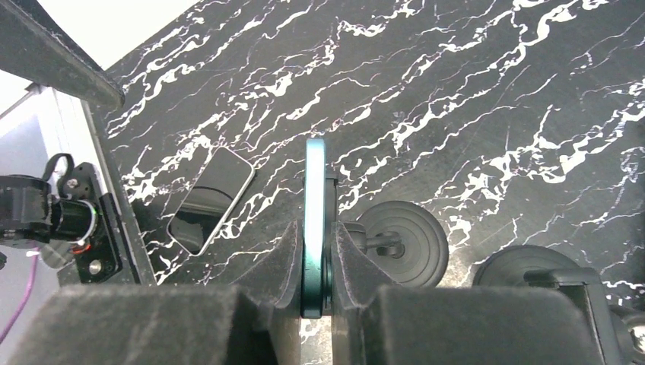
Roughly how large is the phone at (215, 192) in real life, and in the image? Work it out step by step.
True span ≈ 14.6 cm
Endpoints: (181, 245), (239, 156)
Apparent span = sqrt((239 - 181)^2 + (245 - 156)^2) = 106 px
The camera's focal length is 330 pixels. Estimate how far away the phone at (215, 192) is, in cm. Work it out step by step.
Distance from the camera = focal length * true span / apparent span = 330 * 14.6 / 106 = 45.5 cm
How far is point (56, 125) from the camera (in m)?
0.58
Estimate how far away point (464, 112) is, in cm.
39.5
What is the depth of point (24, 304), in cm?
51.3
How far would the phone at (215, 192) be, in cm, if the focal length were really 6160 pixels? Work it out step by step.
Distance from the camera = focal length * true span / apparent span = 6160 * 14.6 / 106 = 848.5 cm
